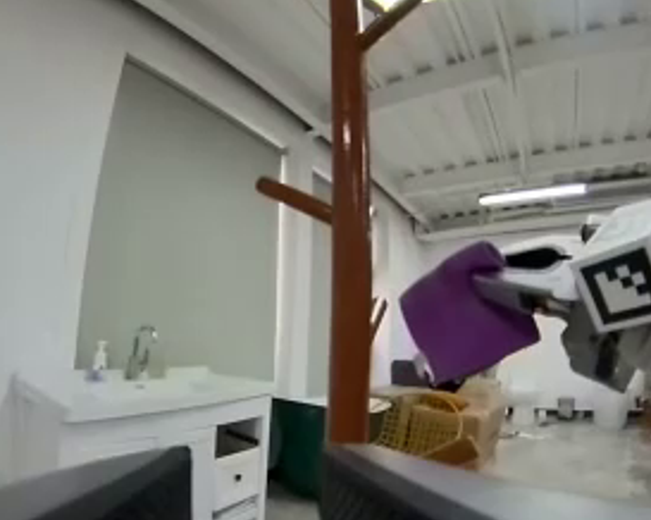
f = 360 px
1. hey which is further back, the point at (344,337) or the point at (270,165)
the point at (270,165)
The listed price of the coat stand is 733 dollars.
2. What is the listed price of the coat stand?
733 dollars
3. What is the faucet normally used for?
It is used to supply water at the sink for washing.
4. How far into the scene is the point at (137,282), counting from the camera (meters)?
approximately 1.53 metres
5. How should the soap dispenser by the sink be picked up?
Upright, gripping its body gently
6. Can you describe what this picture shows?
A robot gripper holds a purple cloth near a brown wooden stand with pegs, in a white room with a sink cabinet, a yellow basket and a cardboard box.
7. Please compute the straight-line distance between the pole @ (344,242) and the point at (337,263). (in meters)
approximately 0.02 metres
8. Let me know whether the pole @ (344,242) is farther from the camera than 0.6 metres. (yes/no)
no
